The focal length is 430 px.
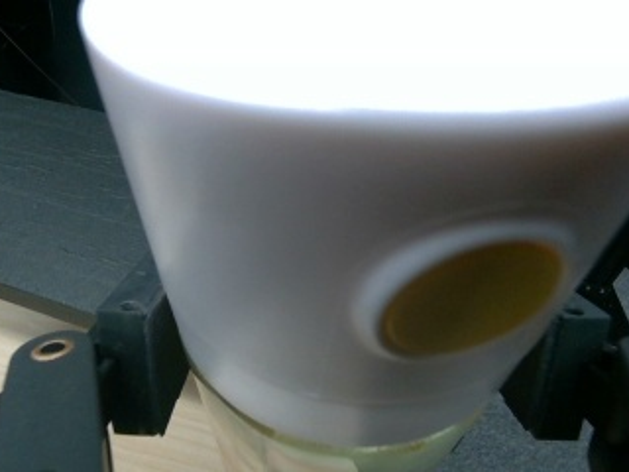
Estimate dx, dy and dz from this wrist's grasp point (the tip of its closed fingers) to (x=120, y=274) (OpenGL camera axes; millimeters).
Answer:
(-101, -13, -100)

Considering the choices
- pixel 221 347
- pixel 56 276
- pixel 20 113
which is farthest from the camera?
pixel 20 113

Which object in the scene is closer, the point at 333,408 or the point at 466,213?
the point at 466,213

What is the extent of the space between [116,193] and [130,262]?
0.071 meters

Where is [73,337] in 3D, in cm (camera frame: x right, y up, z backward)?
(-3.9, -1.6, -6.6)

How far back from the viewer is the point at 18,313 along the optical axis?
0.407 m

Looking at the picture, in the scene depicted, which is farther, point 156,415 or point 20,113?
point 20,113

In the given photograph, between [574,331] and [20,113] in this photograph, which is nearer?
[574,331]

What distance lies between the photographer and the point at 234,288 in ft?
0.168

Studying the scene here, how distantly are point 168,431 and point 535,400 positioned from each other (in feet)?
1.077

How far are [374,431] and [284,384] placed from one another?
1.8 centimetres

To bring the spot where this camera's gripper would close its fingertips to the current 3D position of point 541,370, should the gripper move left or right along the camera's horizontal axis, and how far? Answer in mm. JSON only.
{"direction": "right", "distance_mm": 35}

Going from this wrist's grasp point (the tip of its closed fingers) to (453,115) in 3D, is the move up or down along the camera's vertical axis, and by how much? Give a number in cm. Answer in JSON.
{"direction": "up", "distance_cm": 1.6}

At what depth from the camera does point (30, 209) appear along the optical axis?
244 millimetres

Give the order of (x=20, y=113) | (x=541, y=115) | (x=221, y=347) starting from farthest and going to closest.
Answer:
(x=20, y=113)
(x=221, y=347)
(x=541, y=115)

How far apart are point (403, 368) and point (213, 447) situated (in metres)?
0.322

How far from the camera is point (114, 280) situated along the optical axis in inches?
8.21

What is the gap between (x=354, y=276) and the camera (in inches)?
1.80

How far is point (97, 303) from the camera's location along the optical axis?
19.5 centimetres

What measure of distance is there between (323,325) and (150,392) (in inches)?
1.51

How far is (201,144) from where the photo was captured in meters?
0.039

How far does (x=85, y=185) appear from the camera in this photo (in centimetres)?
27.1

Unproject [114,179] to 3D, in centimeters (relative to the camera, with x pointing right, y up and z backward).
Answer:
(-13.5, 3.8, -28.1)

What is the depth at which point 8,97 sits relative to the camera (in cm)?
35.7

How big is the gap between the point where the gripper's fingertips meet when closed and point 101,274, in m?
0.149

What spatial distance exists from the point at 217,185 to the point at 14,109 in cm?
39.8

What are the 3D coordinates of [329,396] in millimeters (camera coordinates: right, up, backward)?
(2, -23, -62)
